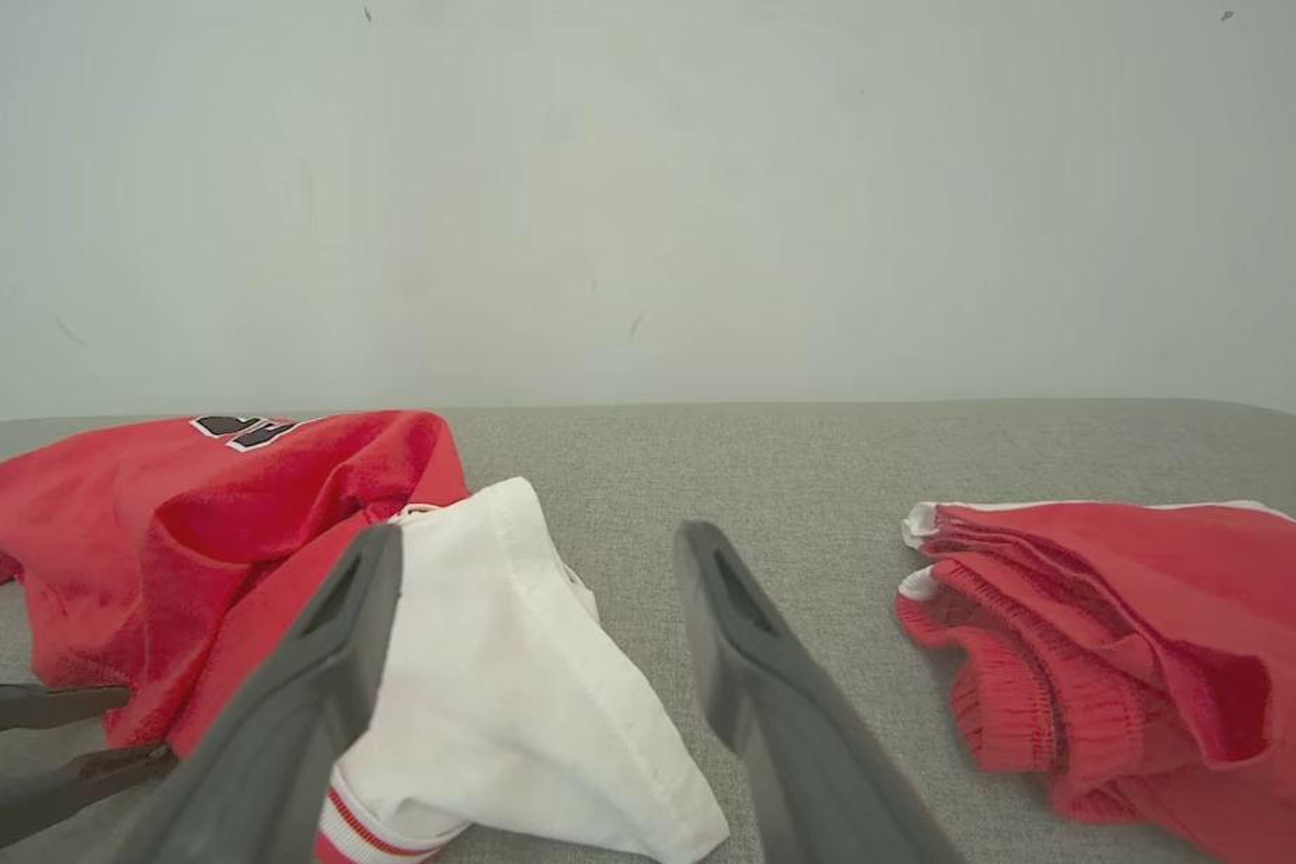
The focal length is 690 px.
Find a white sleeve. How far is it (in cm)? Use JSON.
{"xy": [519, 697], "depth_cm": 18.9}
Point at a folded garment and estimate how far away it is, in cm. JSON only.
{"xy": [1178, 668], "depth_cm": 15.6}
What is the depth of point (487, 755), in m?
0.184
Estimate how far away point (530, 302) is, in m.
0.564
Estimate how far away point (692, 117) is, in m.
0.473
